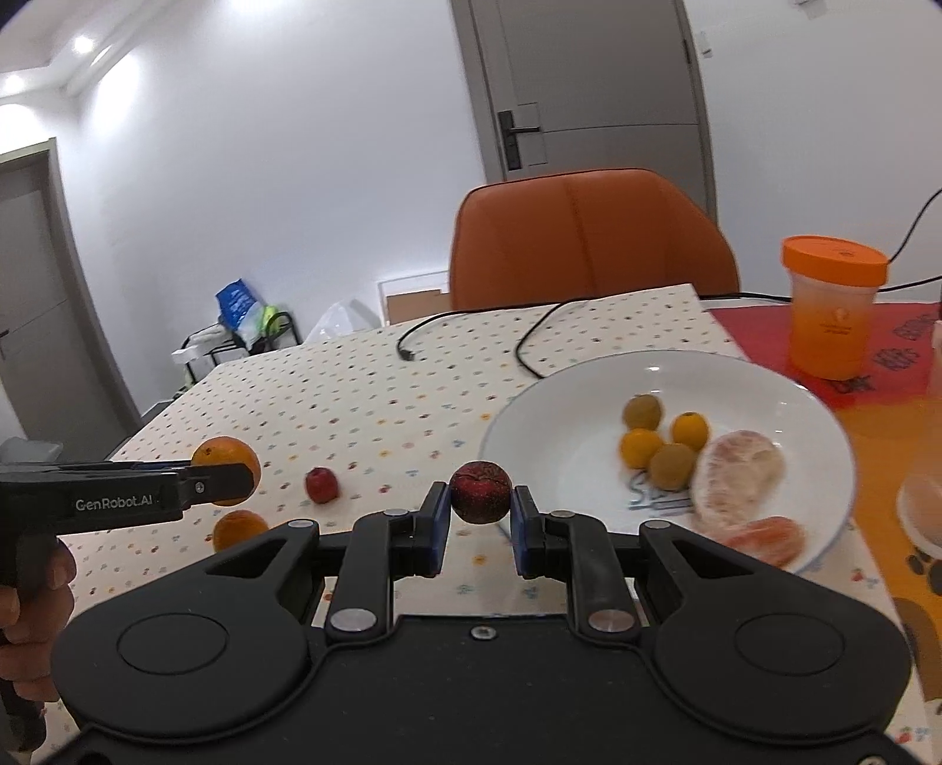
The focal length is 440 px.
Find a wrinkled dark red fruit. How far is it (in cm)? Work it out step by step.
Position in the image: (482, 487)
Endpoints: (481, 461), (481, 524)
Apparent size = 524 − 461 = 63 px
Actual size ≈ 1.9 cm
Depth = focal length × actual size / apparent size = 440 × 1.9 / 63 = 13.3 cm
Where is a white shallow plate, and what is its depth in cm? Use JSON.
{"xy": [557, 434], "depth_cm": 27.5}
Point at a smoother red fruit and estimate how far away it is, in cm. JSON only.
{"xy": [322, 487], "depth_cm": 27.7}
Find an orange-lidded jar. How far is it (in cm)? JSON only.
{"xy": [839, 277], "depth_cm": 24.3}
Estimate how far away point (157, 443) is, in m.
0.41
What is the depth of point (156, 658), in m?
0.04
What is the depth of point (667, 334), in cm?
41.3
